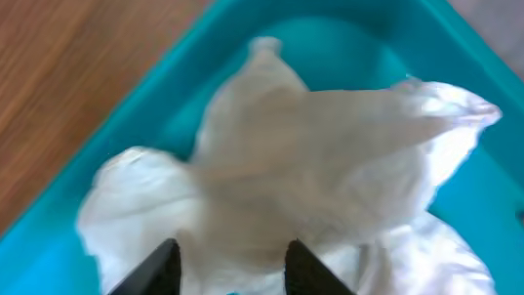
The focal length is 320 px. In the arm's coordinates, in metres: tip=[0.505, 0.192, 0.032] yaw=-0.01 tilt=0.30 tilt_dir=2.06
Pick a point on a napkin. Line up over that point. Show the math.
Napkin: at (313, 162)
Going straight down, the gripper lands at: (235, 242)
Offset right in the image: about 0.024 m
Offset up in the image: about 0.027 m
Image right, in the arm's axes = (cos(yaw), sin(yaw)) = (cos(-0.01), sin(-0.01)) = (1.000, -0.010)
Image up, in the arm's axes = (-sin(yaw), cos(yaw)) = (0.010, 1.000)
Move = offset right * image right + offset up * image up = 0.024 * (1.000, -0.010) + 0.027 * (0.010, 1.000) = (0.024, 0.027) m
Goal = tip + move = (0.505, 0.192) + (0.024, 0.027) = (0.529, 0.219) m
Length of the move = sqrt(0.024^2 + 0.027^2) = 0.036 m
Already lined up (within 0.02 m)? 0.036 >= 0.02, so no
